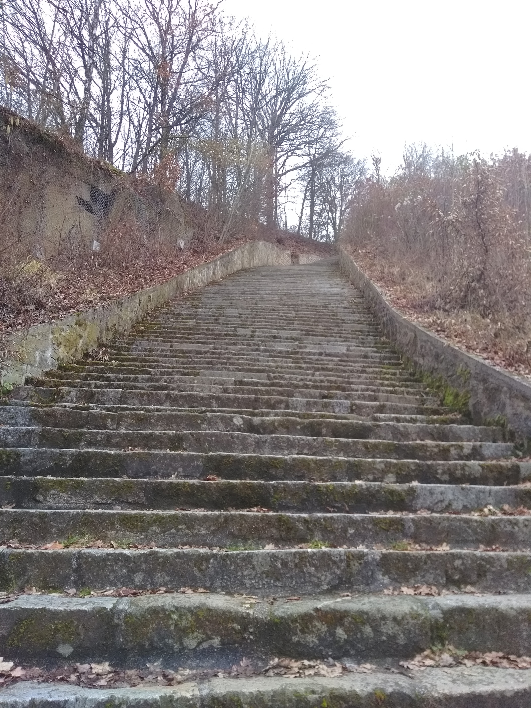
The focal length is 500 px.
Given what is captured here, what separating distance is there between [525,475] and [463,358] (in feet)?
6.75

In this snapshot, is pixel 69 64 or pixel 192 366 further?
pixel 69 64

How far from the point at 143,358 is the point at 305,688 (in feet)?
18.3

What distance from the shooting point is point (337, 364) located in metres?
7.50

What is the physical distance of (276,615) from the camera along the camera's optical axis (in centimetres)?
269

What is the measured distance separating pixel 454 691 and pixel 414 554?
0.89m

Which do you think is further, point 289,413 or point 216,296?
point 216,296

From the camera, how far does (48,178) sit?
1110 centimetres

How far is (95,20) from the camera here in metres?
14.9

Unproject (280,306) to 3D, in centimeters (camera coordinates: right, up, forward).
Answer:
(36, 111, 1155)

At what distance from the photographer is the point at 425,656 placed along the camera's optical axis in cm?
262

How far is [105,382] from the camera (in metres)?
6.19

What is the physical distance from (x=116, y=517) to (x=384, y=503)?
78.8 inches

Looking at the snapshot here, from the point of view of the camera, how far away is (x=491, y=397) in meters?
5.23

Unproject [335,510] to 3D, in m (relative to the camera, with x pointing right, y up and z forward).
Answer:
(0.53, -1.20, 3.80)

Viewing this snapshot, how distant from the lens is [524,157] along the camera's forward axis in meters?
13.5

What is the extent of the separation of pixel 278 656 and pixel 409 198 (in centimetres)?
1553

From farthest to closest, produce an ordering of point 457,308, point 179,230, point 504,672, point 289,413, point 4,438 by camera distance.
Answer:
point 179,230, point 457,308, point 289,413, point 4,438, point 504,672

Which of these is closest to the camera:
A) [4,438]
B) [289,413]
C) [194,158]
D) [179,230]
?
[4,438]

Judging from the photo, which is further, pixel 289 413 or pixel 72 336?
pixel 72 336

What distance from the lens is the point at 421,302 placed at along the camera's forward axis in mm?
9516

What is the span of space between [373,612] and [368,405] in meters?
3.27

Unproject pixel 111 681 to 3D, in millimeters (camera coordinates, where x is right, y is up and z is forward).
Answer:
(-760, -1619, 2445)
